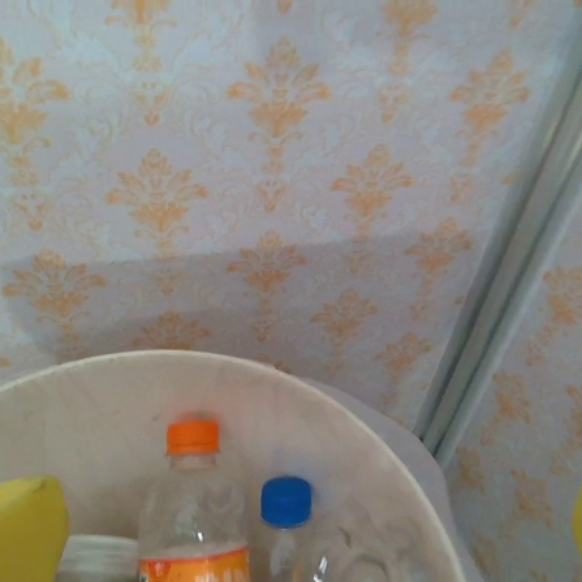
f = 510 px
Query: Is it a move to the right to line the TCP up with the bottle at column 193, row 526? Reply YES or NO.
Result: NO
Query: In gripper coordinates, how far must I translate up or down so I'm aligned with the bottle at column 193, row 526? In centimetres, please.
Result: 15.1 cm down
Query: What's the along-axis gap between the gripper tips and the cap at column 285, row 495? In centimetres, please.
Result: About 15.1 cm
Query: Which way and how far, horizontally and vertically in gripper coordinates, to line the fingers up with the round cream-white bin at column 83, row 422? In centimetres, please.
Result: 13.2 cm to the left / 11.0 cm down
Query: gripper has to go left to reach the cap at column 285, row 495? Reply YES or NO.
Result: YES
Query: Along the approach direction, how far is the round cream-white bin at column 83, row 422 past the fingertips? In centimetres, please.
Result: About 15.9 cm
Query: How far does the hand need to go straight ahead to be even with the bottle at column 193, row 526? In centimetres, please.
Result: About 12.4 cm
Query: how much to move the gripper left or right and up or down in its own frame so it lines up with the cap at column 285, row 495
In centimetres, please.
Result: 2.0 cm to the left / 15.6 cm down
